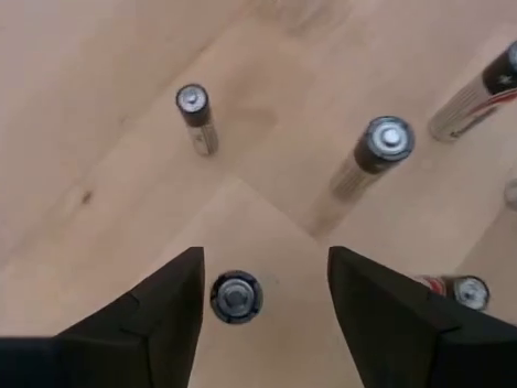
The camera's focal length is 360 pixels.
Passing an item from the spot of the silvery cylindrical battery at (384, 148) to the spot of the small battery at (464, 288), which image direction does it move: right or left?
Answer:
Right.
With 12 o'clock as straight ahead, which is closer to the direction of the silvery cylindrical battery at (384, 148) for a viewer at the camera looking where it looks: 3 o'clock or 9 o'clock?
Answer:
3 o'clock.
